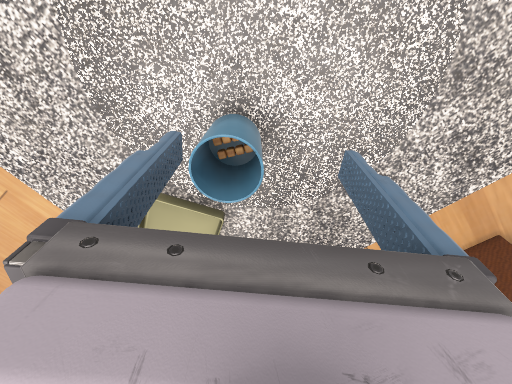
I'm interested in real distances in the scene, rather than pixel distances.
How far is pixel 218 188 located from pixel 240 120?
96 millimetres

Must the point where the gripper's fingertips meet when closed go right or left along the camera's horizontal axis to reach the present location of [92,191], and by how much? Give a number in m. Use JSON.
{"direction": "left", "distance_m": 0.078}

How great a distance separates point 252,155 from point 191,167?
4.83 inches

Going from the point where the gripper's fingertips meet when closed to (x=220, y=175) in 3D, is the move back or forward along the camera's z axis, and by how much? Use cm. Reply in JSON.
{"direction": "forward", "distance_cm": 16.2}

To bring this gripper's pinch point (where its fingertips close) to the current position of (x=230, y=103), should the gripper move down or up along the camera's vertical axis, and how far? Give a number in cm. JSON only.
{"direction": "up", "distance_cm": 9.7}

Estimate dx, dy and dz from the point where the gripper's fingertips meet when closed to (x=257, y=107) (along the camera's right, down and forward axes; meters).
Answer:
(-0.003, -0.092, 0.162)

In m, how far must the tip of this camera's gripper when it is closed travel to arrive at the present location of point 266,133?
0.190

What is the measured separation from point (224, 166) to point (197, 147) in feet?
0.372

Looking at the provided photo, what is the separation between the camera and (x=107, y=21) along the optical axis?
1.043 ft

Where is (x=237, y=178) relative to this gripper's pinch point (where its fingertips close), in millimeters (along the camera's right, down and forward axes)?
(-32, 10, 161)

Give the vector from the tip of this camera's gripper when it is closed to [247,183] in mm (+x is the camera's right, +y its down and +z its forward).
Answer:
(-17, 19, 135)

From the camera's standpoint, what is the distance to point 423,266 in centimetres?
7.8

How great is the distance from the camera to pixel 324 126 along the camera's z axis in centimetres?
38.0

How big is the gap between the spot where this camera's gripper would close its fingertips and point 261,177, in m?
0.095

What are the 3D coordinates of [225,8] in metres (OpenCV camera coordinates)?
(-0.037, -0.223, 0.310)

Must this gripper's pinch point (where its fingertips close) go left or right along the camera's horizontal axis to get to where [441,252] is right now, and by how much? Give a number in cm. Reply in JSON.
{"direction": "right", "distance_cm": 6.8}

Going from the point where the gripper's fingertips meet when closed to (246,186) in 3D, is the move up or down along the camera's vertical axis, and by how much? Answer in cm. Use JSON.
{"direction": "down", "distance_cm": 2.3}

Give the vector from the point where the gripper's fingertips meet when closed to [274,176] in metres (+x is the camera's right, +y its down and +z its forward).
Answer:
(0.025, 0.004, 0.217)

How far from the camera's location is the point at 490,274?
0.091 meters

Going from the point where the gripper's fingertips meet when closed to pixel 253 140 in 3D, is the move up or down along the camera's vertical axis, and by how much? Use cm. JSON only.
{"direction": "up", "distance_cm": 3.1}
